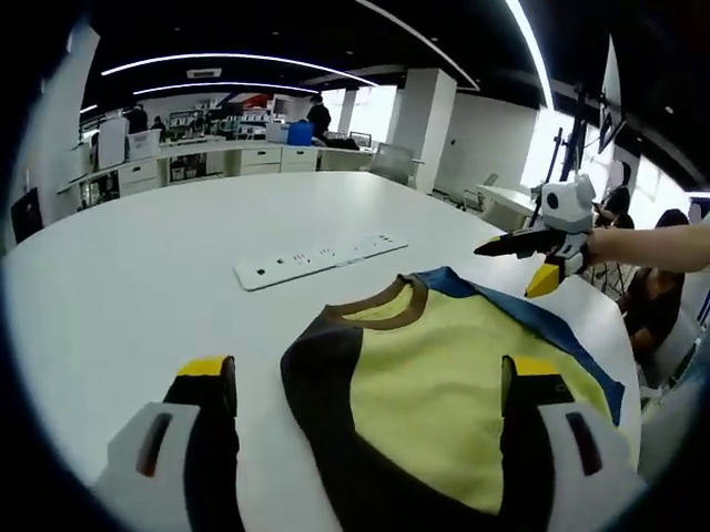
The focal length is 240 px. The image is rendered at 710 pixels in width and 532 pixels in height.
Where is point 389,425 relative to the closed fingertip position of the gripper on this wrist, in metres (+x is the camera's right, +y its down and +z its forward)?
(0.019, 0.068, 0.012)

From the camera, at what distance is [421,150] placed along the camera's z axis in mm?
3750

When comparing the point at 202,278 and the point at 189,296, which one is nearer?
the point at 189,296

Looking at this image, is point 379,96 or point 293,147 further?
point 379,96

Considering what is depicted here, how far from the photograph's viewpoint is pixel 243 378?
14.8 cm

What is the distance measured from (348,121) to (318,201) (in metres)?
5.93

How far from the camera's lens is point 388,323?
22.9 centimetres

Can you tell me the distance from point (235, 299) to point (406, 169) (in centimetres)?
272.4

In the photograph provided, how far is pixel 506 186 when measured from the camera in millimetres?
3827

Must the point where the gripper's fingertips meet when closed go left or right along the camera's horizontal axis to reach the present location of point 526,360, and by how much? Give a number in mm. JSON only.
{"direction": "right", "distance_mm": 78}

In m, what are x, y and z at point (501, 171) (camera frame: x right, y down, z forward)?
(2.655, -1.730, 3.794)

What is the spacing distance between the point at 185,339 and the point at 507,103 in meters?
5.35

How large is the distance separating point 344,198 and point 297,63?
197.90 inches

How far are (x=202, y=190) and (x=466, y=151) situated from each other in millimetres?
4896

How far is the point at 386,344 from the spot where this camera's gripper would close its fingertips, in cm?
8.2

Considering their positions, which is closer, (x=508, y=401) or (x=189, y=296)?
(x=508, y=401)

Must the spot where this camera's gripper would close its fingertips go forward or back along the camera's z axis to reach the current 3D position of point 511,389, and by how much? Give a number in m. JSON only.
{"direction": "back", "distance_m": 0.055}

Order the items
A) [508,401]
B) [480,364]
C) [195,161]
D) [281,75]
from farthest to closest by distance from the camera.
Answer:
[281,75]
[195,161]
[480,364]
[508,401]

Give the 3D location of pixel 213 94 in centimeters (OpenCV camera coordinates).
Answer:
(-373.7, -403.3, 370.4)

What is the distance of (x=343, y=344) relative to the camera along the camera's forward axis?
0.18 meters

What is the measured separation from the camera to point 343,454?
107 millimetres

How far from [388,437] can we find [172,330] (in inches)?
8.32

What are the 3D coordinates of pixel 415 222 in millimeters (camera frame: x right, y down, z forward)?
(116, -88, 542)

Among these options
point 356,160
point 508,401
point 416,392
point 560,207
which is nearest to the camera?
point 508,401

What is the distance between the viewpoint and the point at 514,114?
3.25 m

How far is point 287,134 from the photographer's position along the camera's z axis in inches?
82.52

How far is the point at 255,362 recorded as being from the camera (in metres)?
0.16
